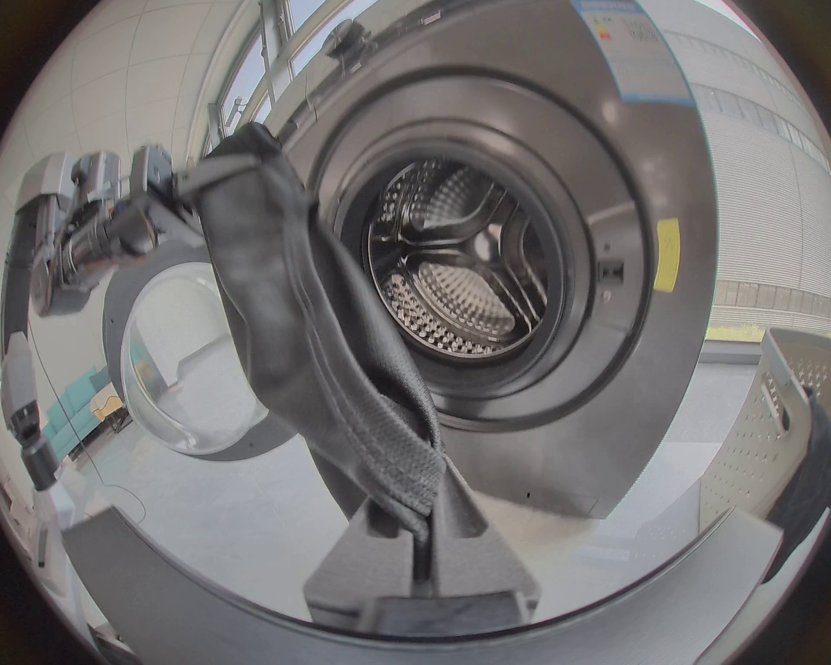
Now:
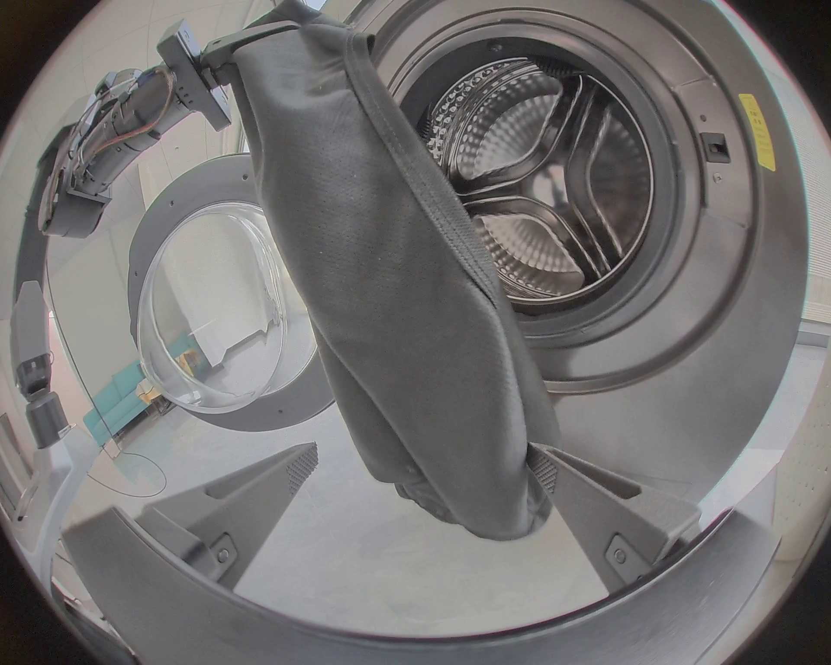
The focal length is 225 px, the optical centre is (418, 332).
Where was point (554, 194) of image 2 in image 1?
[491, 250]
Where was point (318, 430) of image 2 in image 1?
[284, 457]
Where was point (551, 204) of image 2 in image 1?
[488, 260]
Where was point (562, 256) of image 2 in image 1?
[498, 305]
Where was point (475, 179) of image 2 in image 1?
[424, 231]
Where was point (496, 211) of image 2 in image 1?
[442, 262]
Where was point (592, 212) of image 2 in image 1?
[523, 271]
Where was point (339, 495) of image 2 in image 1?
[305, 513]
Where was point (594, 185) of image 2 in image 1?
[526, 249]
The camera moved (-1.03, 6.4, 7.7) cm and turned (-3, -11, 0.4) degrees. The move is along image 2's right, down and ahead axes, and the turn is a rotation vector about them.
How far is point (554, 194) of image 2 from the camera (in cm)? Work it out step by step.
In image 1: (491, 250)
Lens distortion: too large to triangulate
Depth ≈ 35.5 cm
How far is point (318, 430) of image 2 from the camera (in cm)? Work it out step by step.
In image 1: (284, 457)
Lens distortion: too large to triangulate
Depth ≈ 67.4 cm
